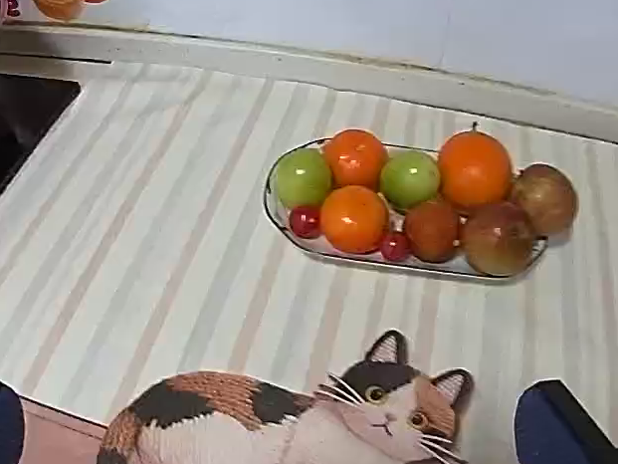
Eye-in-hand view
Question: The orange located at (352, 211) less wide than 7.7 cm? Reply YES or NO.
Answer: YES.

Question: From the orange located at (352, 211), how far is the fruit plate located at (275, 211)?
Answer: 7.8 cm.

Question: Work out how far the orange located at (352, 211) is from the camera's viewpoint.
Answer: 53.3 cm.

